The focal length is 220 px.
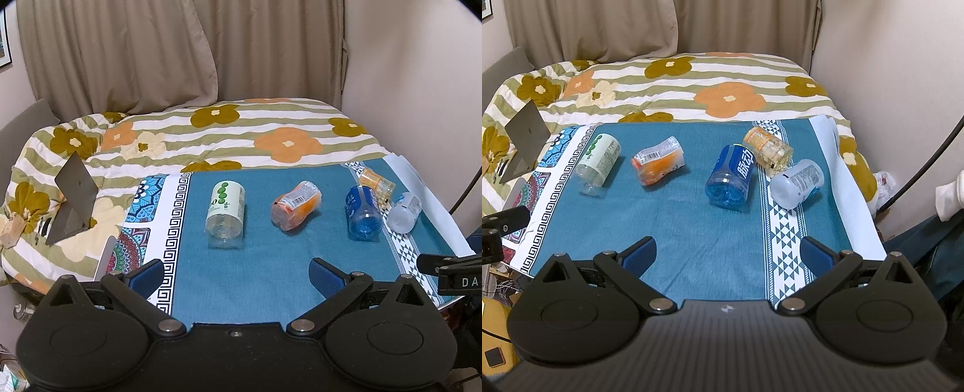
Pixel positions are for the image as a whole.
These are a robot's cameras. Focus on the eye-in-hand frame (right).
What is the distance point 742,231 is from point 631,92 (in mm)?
941

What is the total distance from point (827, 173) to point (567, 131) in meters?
0.649

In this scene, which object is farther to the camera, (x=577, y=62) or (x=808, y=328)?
(x=577, y=62)

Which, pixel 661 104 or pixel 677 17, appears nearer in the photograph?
pixel 661 104

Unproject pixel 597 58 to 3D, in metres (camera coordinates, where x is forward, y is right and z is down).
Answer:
(1.326, -0.992, -0.975)

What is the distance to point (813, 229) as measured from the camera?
34.1 cm

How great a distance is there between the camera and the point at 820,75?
1212mm

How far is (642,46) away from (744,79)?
0.812 meters

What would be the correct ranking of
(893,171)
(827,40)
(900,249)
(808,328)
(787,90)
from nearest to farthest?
1. (808,328)
2. (900,249)
3. (893,171)
4. (787,90)
5. (827,40)

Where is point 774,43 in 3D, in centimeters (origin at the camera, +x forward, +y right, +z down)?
(131.4, 33.5, -98.6)

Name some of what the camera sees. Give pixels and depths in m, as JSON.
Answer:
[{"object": "teal tablecloth", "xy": [693, 217], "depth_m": 0.353}, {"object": "frosted white cup", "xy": [797, 184], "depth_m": 0.324}]

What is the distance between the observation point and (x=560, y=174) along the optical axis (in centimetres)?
39.9

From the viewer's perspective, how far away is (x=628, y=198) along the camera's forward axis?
371 mm

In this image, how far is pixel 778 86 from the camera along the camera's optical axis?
0.978m

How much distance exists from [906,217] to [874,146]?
34.1 cm

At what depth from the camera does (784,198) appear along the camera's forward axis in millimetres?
346

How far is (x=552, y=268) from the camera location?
0.216 ft

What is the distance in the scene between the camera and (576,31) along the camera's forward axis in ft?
3.410
